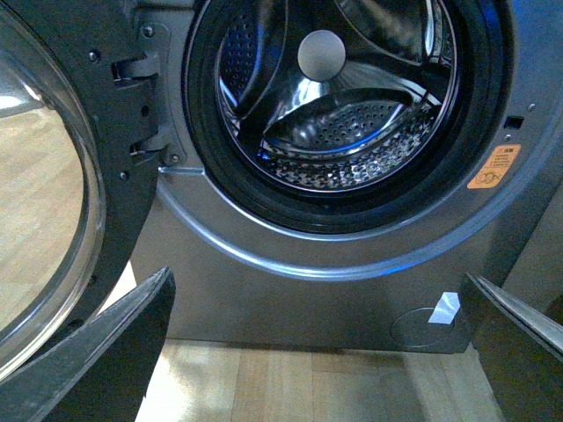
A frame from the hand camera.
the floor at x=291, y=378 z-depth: 65.2 cm.
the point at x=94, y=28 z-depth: 31.2 cm.
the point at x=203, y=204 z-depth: 51.3 cm.
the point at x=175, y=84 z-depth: 41.8 cm.
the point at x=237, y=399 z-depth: 61.4 cm.
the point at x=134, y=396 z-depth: 8.0 cm.
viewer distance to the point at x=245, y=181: 52.1 cm.
